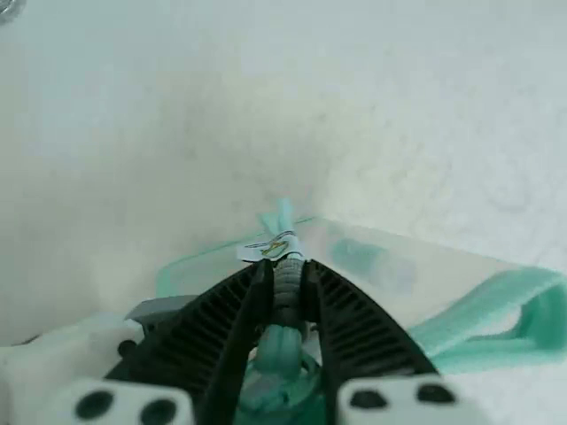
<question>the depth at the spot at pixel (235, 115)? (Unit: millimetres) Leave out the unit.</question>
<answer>323</answer>
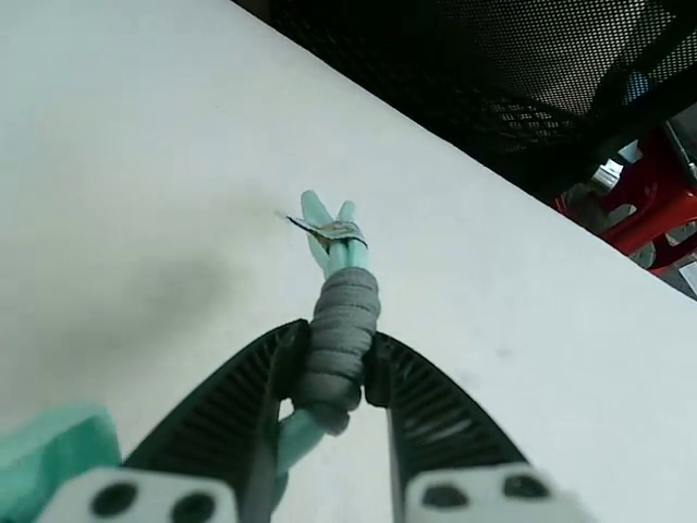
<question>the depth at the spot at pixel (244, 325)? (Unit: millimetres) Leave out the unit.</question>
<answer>244</answer>
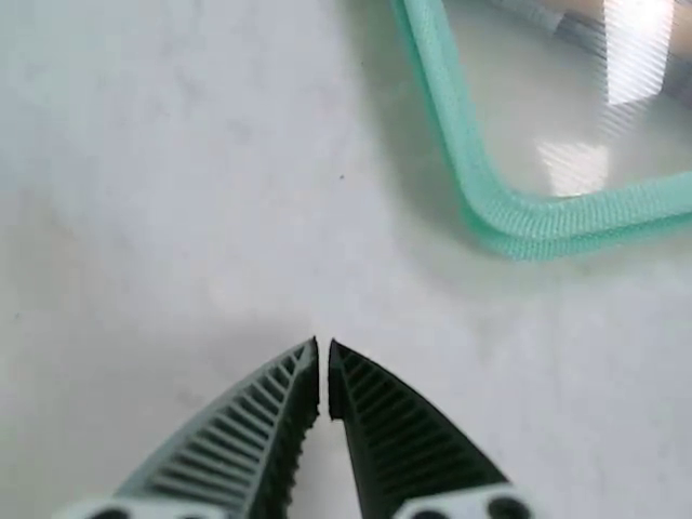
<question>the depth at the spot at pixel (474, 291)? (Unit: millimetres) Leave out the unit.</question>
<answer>186</answer>
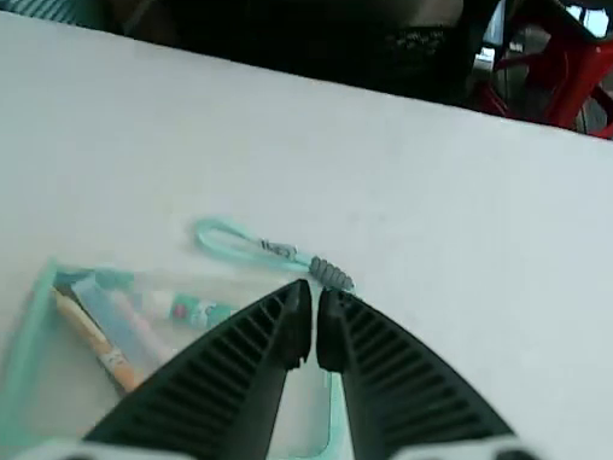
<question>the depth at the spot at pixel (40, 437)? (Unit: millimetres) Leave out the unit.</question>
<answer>348</answer>
